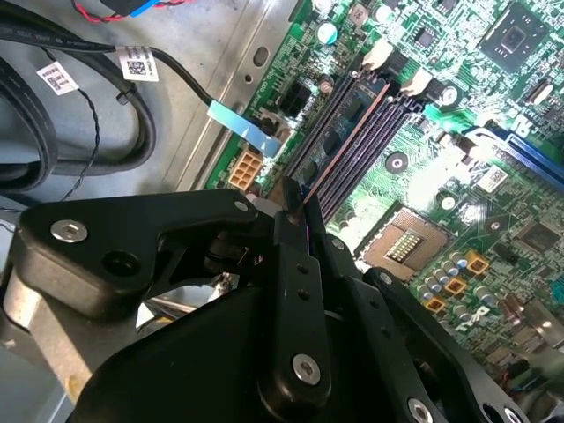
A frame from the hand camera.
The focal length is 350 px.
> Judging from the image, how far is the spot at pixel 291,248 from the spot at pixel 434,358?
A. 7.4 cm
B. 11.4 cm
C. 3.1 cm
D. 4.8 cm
D
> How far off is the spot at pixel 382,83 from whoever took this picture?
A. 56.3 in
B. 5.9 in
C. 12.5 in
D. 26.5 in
B
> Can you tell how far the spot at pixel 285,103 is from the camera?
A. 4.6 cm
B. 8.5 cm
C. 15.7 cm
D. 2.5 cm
C
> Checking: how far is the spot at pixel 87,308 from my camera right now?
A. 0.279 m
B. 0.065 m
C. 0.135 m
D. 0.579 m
B
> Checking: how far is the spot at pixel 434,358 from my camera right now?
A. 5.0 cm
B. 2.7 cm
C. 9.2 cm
C
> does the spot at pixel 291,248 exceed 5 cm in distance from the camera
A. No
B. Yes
B
